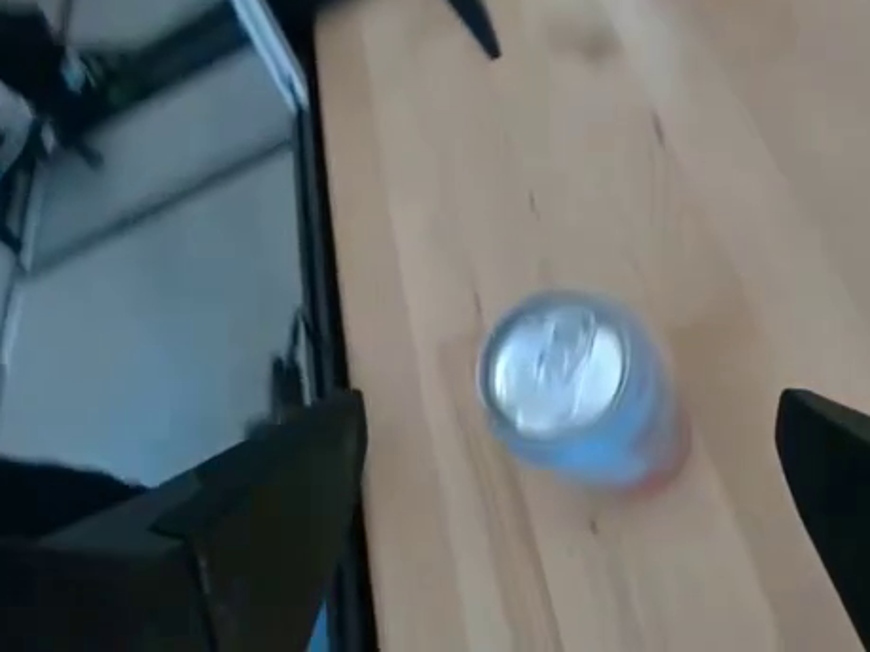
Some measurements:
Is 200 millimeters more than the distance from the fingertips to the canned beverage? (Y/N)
Y

